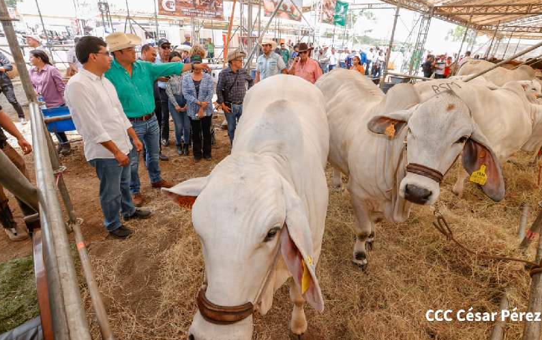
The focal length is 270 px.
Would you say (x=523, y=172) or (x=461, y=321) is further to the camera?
(x=523, y=172)

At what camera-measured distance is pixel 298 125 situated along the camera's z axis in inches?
86.0

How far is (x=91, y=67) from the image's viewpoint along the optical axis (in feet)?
8.79

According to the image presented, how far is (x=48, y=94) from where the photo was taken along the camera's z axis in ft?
17.7

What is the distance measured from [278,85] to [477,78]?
17.8ft

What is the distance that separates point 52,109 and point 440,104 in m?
6.28

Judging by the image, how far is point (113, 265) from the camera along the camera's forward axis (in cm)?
308

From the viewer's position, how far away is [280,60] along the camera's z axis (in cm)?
667

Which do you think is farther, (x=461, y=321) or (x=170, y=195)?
(x=461, y=321)

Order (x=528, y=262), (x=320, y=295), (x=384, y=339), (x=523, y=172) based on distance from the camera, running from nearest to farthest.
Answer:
1. (x=320, y=295)
2. (x=528, y=262)
3. (x=384, y=339)
4. (x=523, y=172)

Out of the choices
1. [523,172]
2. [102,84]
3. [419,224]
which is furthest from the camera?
[523,172]

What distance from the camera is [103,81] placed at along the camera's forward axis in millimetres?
2819

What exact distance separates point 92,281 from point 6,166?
1.37 m

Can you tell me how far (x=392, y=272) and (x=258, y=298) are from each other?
7.21 ft

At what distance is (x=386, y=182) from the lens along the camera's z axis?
2.72 meters

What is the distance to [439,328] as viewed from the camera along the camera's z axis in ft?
7.92

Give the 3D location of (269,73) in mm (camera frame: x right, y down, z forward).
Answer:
(-30, -2374, 6676)

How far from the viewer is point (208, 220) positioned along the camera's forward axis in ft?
3.87

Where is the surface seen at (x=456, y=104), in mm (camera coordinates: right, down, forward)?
(1482, -525, 2148)

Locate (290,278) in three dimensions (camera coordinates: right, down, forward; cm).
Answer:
(18, 98, 248)

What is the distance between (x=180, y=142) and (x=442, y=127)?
519cm

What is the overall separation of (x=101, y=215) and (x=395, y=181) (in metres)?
3.98

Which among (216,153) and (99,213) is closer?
(99,213)
